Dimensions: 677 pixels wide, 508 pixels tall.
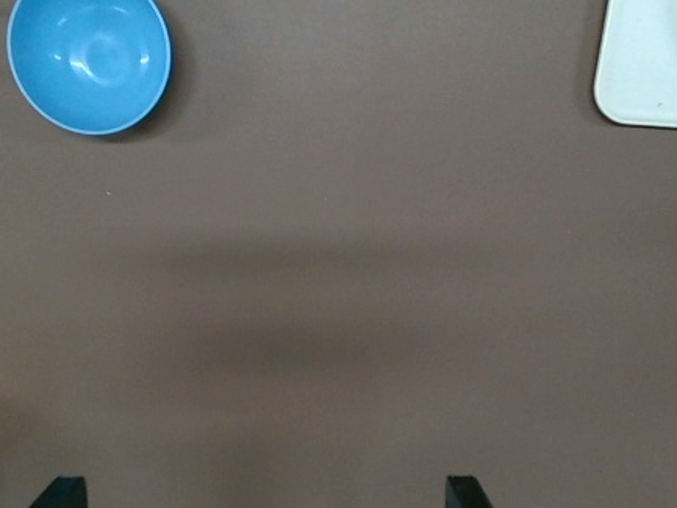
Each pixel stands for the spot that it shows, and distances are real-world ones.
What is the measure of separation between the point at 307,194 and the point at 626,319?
339 millimetres

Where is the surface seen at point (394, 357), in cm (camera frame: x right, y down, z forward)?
(5.6, 10.4, 61.3)

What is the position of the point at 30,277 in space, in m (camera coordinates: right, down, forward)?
(-0.304, 0.023, 0.580)

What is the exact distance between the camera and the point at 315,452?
63.6cm

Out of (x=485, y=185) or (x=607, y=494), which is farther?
(x=607, y=494)

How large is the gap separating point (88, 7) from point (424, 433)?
0.517m

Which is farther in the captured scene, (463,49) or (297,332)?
(297,332)

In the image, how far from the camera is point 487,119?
0.562 m

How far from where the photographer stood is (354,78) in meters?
0.548

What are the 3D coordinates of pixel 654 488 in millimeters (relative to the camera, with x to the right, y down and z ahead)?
(337, 251, 658)

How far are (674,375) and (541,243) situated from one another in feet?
0.660

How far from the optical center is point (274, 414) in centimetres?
62.4

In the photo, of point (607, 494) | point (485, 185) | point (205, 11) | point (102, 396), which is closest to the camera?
point (205, 11)

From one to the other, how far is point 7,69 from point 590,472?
705mm

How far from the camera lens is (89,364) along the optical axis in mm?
604

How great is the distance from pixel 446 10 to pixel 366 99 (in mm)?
102

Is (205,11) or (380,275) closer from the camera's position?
(205,11)

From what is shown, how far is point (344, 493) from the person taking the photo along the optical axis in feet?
2.127

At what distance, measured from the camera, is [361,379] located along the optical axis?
0.617m

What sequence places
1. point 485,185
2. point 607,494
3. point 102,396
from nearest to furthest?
1. point 485,185
2. point 102,396
3. point 607,494

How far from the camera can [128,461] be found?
631mm

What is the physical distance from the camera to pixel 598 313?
60.9 cm

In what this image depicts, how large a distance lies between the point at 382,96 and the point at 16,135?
34.1 centimetres
